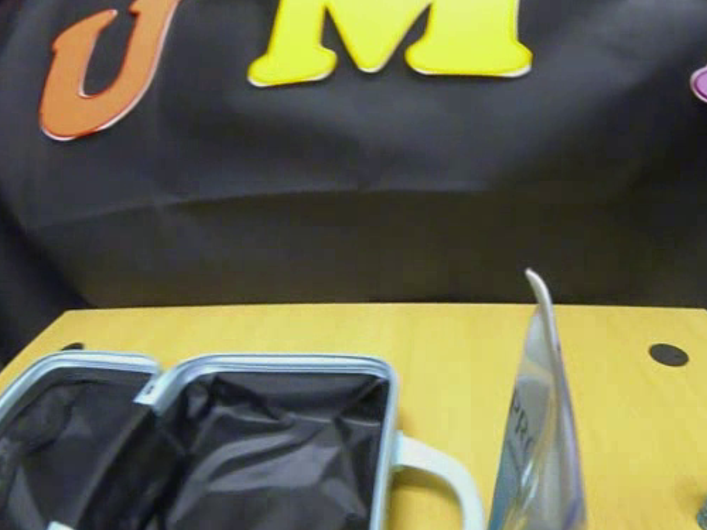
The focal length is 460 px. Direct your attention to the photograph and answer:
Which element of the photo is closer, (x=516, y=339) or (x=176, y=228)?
(x=516, y=339)

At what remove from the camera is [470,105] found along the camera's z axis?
502 millimetres

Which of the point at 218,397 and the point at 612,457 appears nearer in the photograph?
the point at 612,457

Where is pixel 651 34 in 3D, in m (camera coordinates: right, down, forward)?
(0.313, -0.359, 0.408)

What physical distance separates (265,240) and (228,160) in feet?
0.453

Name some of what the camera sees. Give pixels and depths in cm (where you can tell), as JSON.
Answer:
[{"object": "small light-blue suitcase", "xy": [180, 491], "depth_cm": 31.0}, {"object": "pale blue-and-white tube", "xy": [530, 479]}]

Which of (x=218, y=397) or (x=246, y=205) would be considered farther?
(x=246, y=205)

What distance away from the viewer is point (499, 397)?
407 mm

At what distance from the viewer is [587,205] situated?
512 mm

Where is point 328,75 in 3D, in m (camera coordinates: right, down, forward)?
(-0.055, -0.267, 0.524)

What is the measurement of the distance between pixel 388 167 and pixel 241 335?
30.2cm

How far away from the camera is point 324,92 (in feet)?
1.746

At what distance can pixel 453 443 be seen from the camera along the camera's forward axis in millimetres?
357

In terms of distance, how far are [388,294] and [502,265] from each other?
0.164m

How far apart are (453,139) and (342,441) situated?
15.62 inches

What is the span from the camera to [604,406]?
0.367m

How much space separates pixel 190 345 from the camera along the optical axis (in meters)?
0.575

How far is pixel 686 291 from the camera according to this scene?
511 mm
